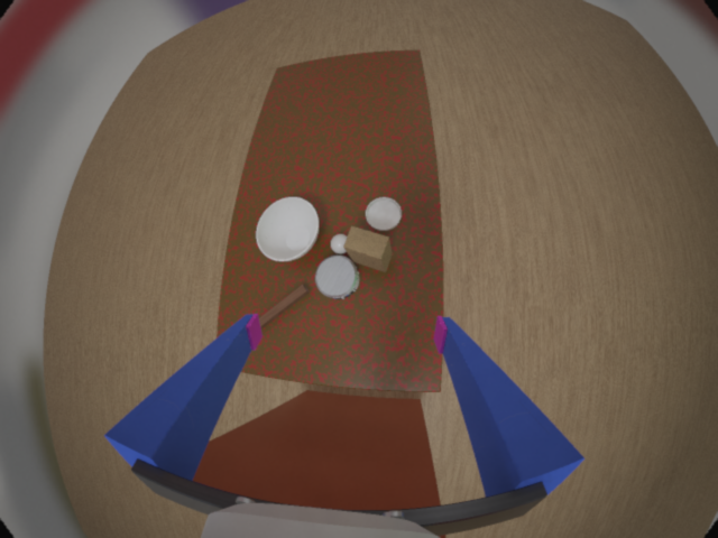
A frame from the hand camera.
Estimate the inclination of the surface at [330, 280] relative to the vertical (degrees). 90
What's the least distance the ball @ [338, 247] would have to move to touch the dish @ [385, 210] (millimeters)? 54
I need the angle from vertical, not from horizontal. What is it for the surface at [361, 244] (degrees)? 89
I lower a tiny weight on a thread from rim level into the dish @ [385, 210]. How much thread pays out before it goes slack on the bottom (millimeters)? 9
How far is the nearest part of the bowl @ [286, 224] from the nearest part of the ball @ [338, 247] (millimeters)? 31
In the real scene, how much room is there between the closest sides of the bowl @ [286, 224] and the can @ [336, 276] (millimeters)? 34
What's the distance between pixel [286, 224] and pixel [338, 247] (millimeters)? 144
